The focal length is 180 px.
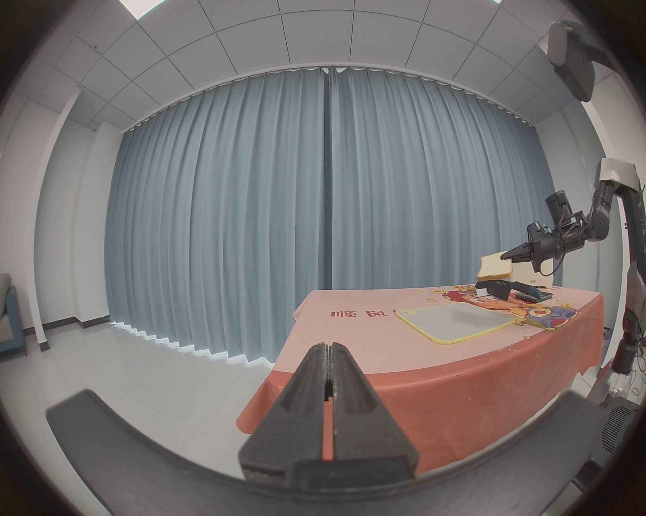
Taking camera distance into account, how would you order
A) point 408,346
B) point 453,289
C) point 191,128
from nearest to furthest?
point 408,346 < point 453,289 < point 191,128

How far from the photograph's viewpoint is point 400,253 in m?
1.217

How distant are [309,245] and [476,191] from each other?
1.543 m

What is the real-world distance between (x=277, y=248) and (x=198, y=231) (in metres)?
0.741

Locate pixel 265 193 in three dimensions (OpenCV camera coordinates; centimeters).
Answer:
(-44.4, -48.7, 125.2)

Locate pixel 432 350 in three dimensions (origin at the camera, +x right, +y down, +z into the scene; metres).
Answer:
(0.174, 0.148, 0.229)

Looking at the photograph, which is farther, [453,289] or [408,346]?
[453,289]

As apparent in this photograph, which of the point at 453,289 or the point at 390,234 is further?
the point at 390,234

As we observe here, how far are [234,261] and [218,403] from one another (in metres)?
1.027

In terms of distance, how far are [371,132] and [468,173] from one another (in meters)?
0.936

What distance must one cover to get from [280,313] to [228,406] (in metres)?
0.745

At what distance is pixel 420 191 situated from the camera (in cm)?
121.2

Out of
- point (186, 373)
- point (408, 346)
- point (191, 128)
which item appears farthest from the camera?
point (191, 128)

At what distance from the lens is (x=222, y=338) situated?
1352 mm

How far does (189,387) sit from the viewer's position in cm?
86.8

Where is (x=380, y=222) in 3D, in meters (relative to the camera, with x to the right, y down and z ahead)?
(0.421, -0.258, 1.236)

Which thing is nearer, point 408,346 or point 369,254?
point 408,346

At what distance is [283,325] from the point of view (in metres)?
1.275

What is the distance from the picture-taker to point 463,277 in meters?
1.225

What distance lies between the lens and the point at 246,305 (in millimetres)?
1270

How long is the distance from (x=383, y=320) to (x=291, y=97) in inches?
74.24

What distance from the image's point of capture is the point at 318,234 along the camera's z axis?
47.12 inches

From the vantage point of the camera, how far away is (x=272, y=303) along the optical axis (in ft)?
4.148
